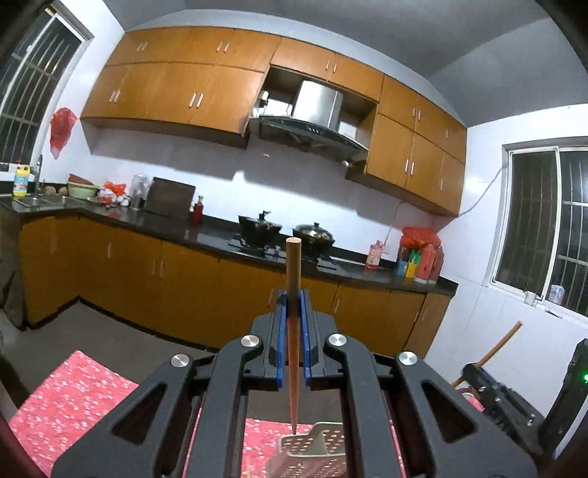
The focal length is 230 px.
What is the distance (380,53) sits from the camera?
1437 mm

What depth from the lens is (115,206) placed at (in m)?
1.412

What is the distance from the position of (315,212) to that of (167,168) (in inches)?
52.76

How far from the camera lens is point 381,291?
1.478m

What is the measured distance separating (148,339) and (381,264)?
81.96 inches

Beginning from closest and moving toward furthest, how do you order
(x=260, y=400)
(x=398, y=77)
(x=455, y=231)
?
(x=260, y=400)
(x=398, y=77)
(x=455, y=231)

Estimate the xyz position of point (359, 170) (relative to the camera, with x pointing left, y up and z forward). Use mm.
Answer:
(-515, 534, 1653)

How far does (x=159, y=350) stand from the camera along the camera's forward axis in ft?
3.802

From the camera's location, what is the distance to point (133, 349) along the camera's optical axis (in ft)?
3.452

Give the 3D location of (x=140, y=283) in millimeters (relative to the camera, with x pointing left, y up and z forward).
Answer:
(980, -285, 1202)

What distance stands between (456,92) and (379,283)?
1.947 metres

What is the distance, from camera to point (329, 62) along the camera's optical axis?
1.384m

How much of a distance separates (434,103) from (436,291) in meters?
1.738

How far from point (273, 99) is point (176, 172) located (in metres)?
1.050

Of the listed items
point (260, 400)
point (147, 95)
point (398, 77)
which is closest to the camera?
point (260, 400)

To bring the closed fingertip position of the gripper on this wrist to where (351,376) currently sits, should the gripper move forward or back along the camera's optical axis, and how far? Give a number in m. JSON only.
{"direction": "back", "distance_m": 0.074}

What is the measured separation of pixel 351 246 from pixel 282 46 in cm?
183.6

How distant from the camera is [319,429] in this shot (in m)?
0.258

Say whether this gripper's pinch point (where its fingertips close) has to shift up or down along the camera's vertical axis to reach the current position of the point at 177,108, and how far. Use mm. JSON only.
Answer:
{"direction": "up", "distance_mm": 964}

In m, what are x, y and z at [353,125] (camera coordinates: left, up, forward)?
(-0.557, 1.050, 1.860)

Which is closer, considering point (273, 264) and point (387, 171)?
point (273, 264)

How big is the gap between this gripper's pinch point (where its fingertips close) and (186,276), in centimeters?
130.1

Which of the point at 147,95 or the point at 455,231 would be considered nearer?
the point at 147,95

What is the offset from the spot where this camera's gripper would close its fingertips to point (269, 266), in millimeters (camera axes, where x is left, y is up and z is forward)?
(140, -126, 1192)

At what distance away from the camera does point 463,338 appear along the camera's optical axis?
4.421 ft

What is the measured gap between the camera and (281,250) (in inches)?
61.57

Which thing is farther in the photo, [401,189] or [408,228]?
[408,228]
